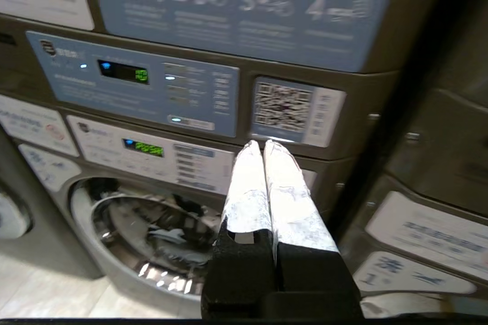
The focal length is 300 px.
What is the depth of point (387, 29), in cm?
27.6
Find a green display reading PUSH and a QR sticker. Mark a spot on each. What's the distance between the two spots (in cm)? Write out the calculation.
Green display reading PUSH: pixel (115, 70), depth: about 38.1 cm
QR sticker: pixel (282, 100), depth: about 35.8 cm
Difference across the image: about 21.8 cm
Depth difference = 38.1 - 35.8 = 2.3 cm
Total distance = sqrt(difference across the image^2 + depth difference^2) = sqrt(21.8^2 + 2.3^2) = 21.9 cm
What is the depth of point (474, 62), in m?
0.269
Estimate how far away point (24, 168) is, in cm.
75.2
